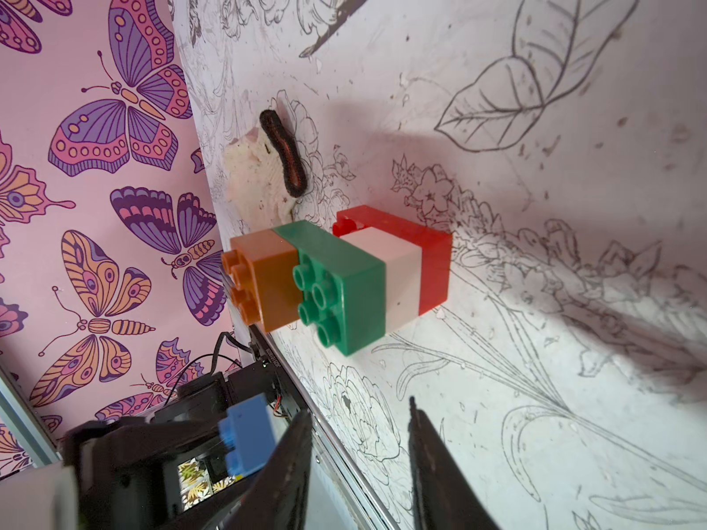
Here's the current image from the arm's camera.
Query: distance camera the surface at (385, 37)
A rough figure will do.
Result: 13 cm
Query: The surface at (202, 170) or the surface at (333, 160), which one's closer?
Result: the surface at (333, 160)
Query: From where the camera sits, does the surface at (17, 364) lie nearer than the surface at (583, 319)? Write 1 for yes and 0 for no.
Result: 0
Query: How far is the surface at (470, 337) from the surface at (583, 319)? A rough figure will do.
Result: 5 cm
